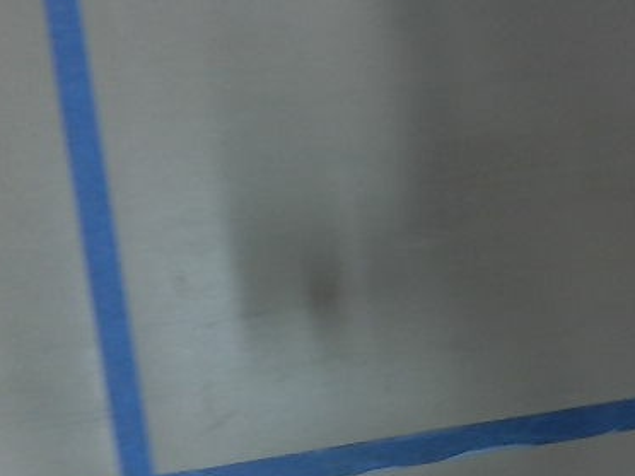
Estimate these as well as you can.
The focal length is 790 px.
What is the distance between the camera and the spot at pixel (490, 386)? 24.4 cm.
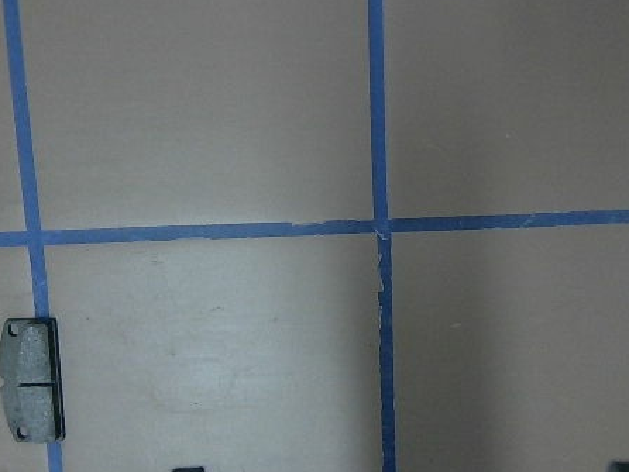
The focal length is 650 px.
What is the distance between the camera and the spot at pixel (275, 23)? 44.4 cm.
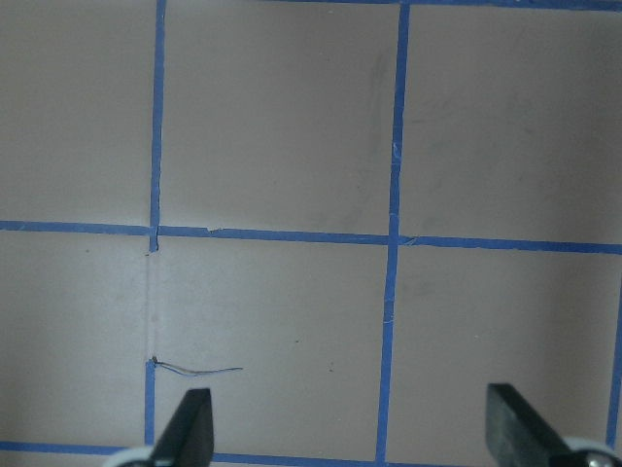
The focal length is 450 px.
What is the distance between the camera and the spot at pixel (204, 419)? 13.6 cm.
